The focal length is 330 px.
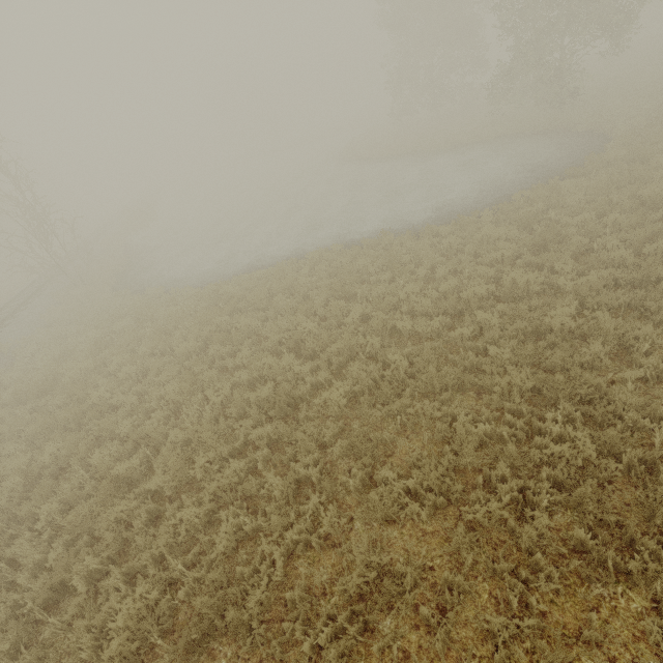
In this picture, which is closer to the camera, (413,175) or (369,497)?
(369,497)

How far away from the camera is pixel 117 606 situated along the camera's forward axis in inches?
185

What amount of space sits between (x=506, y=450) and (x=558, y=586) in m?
1.64

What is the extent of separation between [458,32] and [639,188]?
2579 centimetres

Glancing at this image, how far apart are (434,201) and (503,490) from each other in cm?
1447

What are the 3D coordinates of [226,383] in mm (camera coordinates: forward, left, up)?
(8523, 2704, -1345)

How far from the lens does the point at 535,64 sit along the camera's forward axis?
59.9 ft

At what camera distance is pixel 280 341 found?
9.40m

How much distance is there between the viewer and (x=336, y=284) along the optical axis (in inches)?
407

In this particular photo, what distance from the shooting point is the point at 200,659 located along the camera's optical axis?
4293 millimetres

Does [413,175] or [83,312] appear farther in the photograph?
[413,175]

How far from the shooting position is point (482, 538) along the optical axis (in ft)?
14.7

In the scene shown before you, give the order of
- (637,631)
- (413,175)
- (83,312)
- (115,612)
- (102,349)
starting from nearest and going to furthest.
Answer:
(637,631) → (115,612) → (102,349) → (83,312) → (413,175)

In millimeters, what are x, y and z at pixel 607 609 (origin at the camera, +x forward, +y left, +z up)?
(3635, -3027, -3050)

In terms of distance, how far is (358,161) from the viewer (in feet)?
99.2

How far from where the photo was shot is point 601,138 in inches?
640

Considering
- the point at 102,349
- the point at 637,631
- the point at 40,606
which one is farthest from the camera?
the point at 102,349

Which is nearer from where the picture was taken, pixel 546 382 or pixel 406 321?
pixel 546 382

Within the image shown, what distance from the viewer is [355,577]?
4.08 m

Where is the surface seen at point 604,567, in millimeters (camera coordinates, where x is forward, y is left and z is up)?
(3914, -3223, -2783)

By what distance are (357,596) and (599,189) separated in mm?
13303
